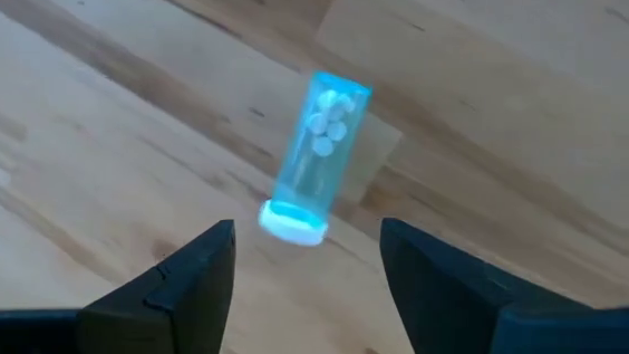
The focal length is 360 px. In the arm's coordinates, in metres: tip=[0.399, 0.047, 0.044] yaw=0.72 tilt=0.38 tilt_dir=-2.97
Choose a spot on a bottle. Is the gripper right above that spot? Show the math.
Bottle: at (298, 208)
Spot straight below the gripper: (340, 198)
Gap right in the image ≈ -0.015 m
Gap up in the image ≈ -0.002 m
Image right, in the arm's axes = (cos(yaw), sin(yaw)) = (cos(0.72), sin(0.72)) = (0.752, 0.659)
Image up, in the arm's axes = (-sin(yaw), cos(yaw)) = (-0.659, 0.752)
Move = gap right * image right + gap up * image up = -0.015 * (0.752, 0.659) + (-0.002) * (-0.659, 0.752) = (-0.010, -0.011) m
Target = tip + move = (0.399, 0.047) + (-0.010, -0.011) = (0.389, 0.036) m
Distance to move = sqrt((-0.010)^2 + (-0.011)^2) = 0.015 m
Lined up (within 0.02 m)? 0.015 < 0.02, so yes
